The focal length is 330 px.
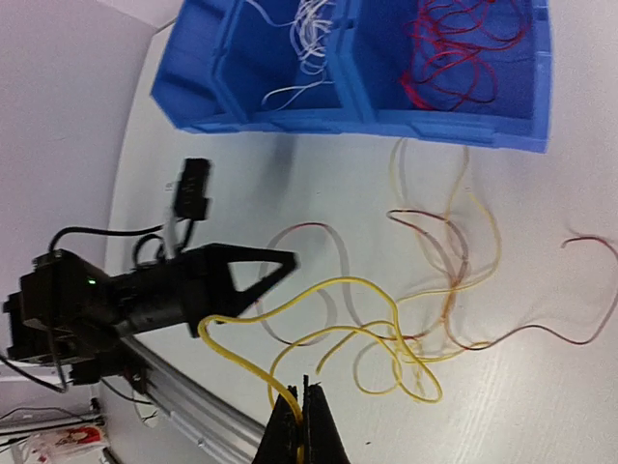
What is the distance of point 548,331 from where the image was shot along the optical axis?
0.694 ft

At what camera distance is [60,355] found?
22.3 centimetres

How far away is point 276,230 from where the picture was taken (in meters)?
0.388

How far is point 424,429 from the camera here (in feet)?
0.860

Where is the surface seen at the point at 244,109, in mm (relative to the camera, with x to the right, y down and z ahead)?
(-63, -134, 342)

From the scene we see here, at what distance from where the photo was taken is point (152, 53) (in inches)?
26.90

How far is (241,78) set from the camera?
330 millimetres

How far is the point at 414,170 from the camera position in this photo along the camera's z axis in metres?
0.296

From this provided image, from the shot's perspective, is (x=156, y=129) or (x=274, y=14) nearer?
(x=274, y=14)

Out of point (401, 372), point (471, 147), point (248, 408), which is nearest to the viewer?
point (471, 147)

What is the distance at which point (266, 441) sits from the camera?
65mm

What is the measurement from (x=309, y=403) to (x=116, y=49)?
891mm

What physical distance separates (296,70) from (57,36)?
62.2 centimetres

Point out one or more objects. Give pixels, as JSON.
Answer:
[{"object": "yellow cable", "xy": [288, 304]}]

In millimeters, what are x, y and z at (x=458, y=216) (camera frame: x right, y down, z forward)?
(136, -15, 269)

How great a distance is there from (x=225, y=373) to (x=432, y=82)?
433mm

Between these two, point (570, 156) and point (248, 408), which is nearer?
point (570, 156)

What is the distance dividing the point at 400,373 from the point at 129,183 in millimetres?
638
